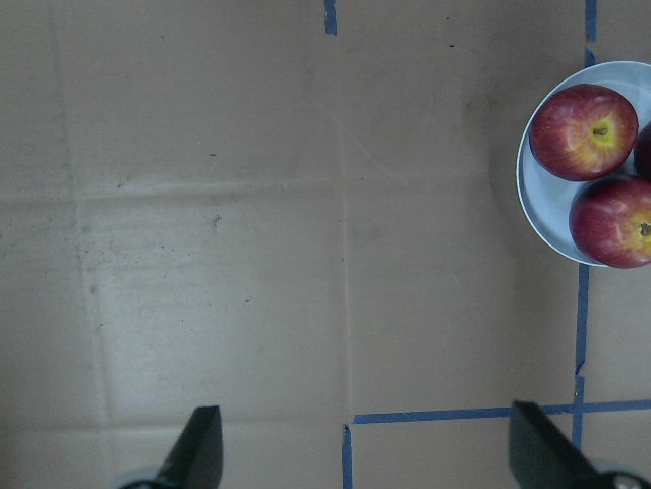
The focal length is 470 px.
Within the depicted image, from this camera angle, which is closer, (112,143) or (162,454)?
(112,143)

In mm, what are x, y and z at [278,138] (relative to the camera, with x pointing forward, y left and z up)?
(436, 45, 100)

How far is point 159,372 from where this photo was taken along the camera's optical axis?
18.48 inches

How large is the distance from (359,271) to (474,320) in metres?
0.12

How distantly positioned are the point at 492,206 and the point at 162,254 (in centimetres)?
31.8

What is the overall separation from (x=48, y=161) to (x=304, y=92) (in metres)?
0.25

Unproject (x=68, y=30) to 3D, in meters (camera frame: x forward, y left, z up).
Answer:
(0.420, 0.231, 0.193)

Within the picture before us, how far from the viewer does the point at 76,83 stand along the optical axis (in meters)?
0.43

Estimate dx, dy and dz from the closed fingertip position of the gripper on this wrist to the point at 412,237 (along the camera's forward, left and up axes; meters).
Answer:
(0.291, -0.070, 0.066)

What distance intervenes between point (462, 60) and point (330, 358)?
30.7 centimetres

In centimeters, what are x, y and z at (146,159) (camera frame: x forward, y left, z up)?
(43.8, 16.7, 8.0)

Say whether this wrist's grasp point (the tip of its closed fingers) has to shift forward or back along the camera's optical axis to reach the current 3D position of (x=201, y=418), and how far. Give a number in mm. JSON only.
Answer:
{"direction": "back", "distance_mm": 24}

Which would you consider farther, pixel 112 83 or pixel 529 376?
pixel 529 376

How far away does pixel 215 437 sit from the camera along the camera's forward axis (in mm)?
139

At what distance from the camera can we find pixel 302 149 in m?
0.44

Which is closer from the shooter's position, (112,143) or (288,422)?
(112,143)

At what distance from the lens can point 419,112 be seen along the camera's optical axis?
1.424ft

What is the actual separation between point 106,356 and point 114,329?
0.095ft

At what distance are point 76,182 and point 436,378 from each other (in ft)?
1.30

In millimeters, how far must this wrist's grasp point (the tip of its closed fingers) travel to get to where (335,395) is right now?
329

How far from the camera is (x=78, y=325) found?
461 millimetres

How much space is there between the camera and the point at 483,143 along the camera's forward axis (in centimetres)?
43.9

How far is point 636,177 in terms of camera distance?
40.2cm

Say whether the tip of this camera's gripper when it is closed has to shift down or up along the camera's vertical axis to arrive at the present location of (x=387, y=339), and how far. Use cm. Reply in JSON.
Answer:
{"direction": "down", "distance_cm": 3.5}

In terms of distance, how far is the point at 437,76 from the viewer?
429 millimetres
